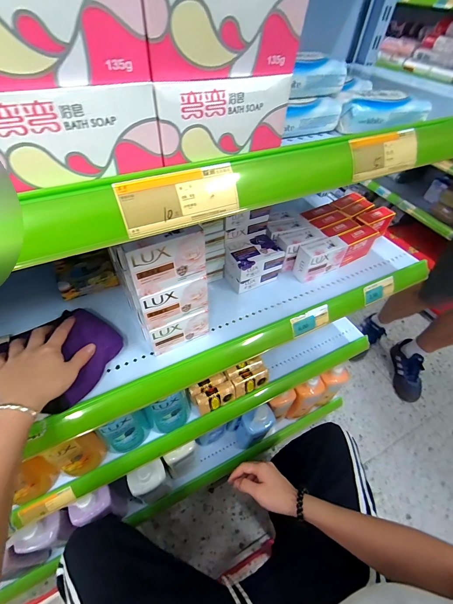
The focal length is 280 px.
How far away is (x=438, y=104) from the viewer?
1.560ft

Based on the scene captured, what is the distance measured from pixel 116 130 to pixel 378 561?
56.5 centimetres

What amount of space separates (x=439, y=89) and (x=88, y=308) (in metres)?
0.70

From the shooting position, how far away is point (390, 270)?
0.61 metres

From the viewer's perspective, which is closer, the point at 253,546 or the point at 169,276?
the point at 169,276

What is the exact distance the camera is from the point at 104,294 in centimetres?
51.5

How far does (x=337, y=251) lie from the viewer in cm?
53.2

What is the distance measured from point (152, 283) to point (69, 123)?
186mm

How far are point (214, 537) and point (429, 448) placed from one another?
902 mm

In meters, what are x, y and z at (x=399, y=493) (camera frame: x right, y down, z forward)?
(0.621, 0.687, 1.016)

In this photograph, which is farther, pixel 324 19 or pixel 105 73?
pixel 324 19

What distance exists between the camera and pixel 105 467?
594 millimetres

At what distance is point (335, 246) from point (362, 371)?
100.1cm

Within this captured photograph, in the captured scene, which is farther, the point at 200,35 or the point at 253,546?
the point at 253,546

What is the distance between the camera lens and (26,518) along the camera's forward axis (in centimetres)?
52.8

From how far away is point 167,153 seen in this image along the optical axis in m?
0.20

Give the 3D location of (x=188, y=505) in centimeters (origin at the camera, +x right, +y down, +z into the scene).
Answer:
(-12.7, 68.7, 95.5)

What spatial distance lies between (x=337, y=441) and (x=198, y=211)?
632 millimetres

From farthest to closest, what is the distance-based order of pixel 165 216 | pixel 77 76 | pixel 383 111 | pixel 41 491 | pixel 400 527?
pixel 41 491
pixel 400 527
pixel 383 111
pixel 165 216
pixel 77 76

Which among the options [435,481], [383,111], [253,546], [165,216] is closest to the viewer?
[165,216]

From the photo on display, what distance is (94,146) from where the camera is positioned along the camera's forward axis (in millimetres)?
176

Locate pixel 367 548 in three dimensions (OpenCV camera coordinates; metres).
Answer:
(0.193, 0.337, 0.387)

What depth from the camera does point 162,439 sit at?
686 mm
